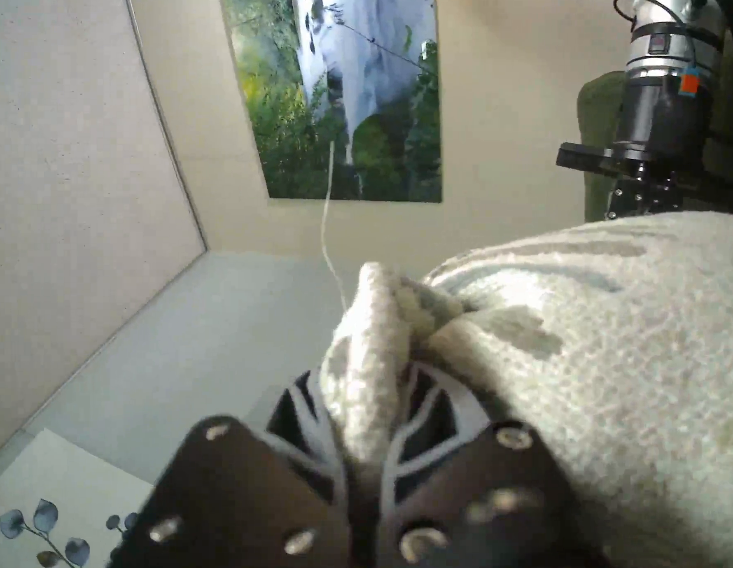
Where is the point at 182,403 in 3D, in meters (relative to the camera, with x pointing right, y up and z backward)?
(-0.604, -0.404, -1.302)

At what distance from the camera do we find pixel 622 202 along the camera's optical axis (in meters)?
0.305

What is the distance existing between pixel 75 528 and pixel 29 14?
1640 mm

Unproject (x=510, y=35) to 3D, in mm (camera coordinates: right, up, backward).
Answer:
(475, 802, -1177)

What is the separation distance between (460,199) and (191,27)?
130.5 cm

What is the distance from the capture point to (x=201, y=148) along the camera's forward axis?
5.845ft

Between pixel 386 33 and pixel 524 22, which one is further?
pixel 386 33

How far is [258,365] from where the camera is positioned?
56.17 inches

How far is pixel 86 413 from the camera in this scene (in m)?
1.281

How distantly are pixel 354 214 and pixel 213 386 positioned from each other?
899mm

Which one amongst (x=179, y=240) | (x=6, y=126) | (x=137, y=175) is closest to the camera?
(x=6, y=126)

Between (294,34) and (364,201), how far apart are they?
71.2cm

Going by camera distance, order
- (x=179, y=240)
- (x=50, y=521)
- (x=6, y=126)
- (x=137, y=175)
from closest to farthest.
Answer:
(x=50, y=521), (x=6, y=126), (x=137, y=175), (x=179, y=240)

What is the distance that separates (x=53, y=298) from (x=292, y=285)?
37.28 inches

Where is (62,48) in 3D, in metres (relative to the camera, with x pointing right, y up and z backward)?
(-1.139, 0.857, -1.226)

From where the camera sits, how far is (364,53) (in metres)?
1.331

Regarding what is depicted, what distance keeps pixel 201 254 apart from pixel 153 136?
0.662m

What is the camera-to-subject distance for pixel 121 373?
1.437 metres

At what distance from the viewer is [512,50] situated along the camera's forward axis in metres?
1.202

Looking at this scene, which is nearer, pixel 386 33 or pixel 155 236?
pixel 386 33

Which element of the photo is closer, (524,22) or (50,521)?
(50,521)

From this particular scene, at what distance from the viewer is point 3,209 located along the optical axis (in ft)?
3.780

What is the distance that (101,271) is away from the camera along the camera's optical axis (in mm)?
1562
